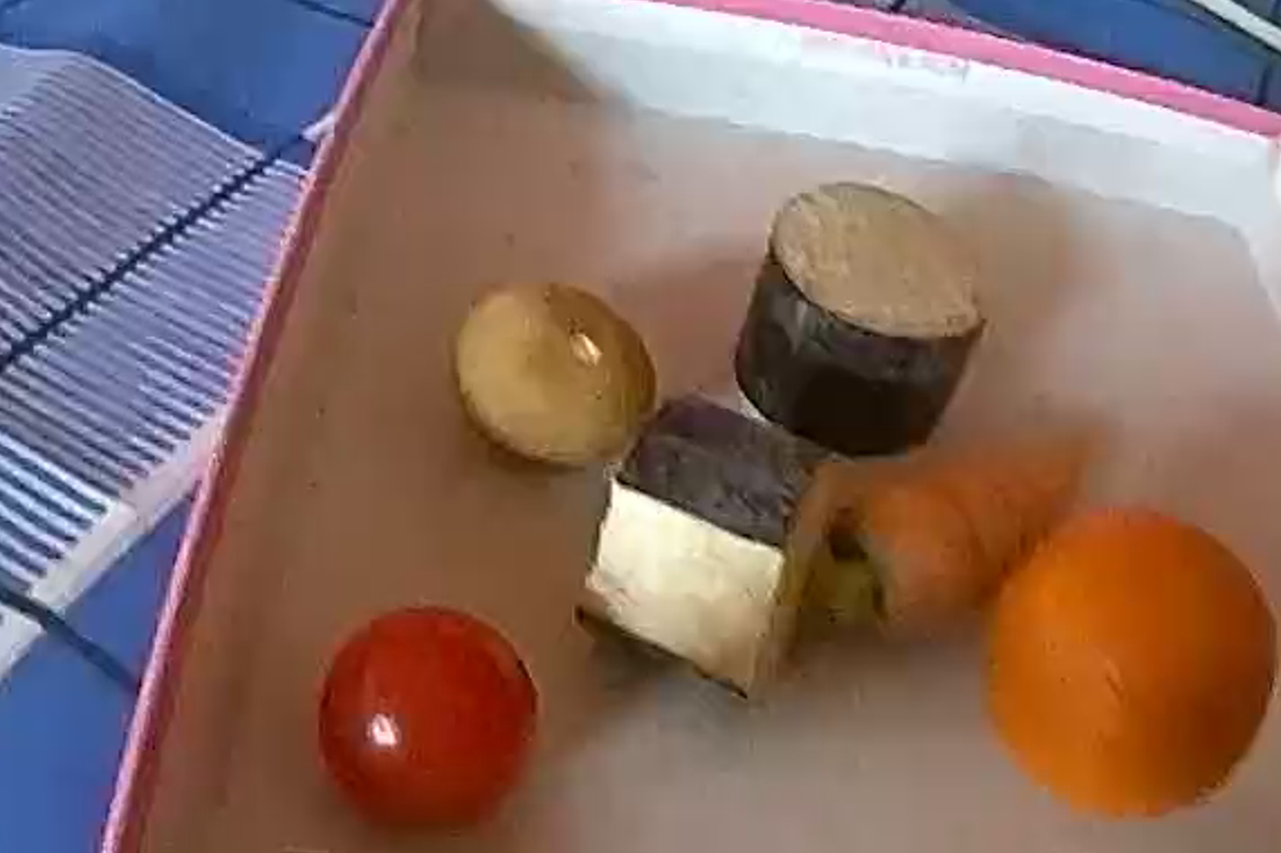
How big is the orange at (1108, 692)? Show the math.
Real size ≈ 3.7 cm
Opposite edges: (1045, 787), (1212, 537)
Size in the image = √((1212 − 1045)² + (787 − 537)²) = 301 px
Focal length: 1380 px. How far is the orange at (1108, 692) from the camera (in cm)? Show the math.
Depth = focal length × real size ÷ size in the image = 1380 × 3.7 ÷ 301 = 17.0 cm
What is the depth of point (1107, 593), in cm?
15.9
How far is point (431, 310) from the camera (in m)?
0.218
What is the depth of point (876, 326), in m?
0.198
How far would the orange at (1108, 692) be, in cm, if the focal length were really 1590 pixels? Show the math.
Depth = focal length × real size ÷ size in the image = 1590 × 3.7 ÷ 301 = 19.5 cm
